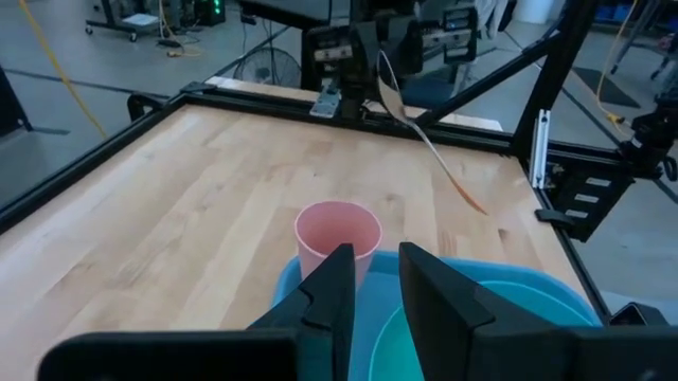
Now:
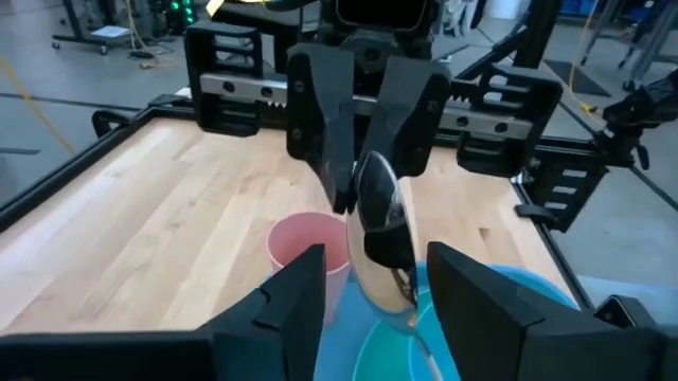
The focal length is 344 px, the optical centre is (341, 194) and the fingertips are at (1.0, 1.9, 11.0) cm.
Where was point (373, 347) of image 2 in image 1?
[391, 334]
